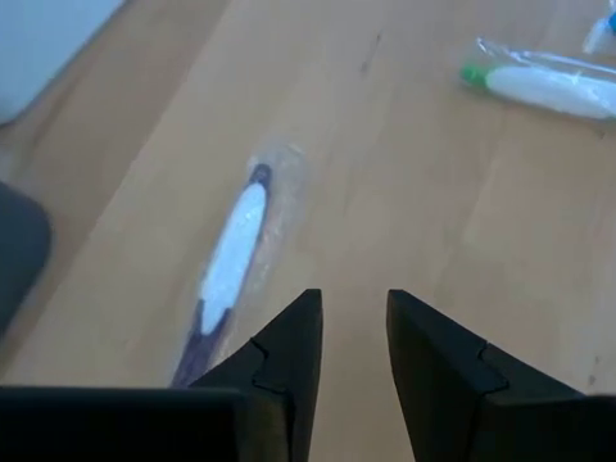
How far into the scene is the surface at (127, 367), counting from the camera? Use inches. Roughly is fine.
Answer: 6
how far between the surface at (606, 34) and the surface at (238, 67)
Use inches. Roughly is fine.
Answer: 6
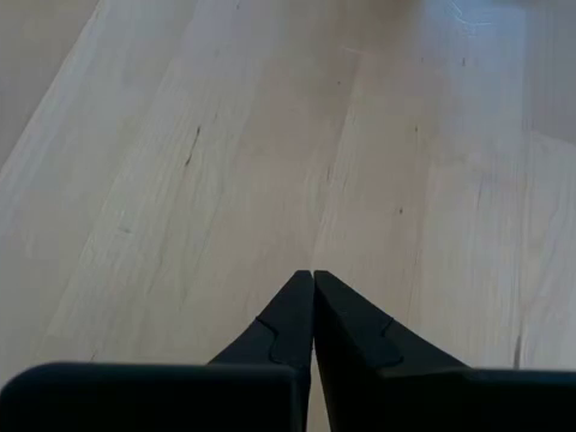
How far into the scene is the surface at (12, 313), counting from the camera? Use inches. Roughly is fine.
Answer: 6
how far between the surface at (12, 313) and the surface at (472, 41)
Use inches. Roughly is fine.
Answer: 11
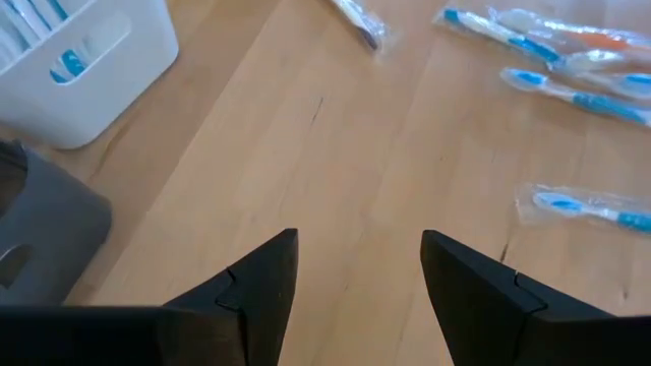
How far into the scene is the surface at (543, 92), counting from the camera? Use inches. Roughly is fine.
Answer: 11
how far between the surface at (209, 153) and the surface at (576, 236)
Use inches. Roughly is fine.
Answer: 11
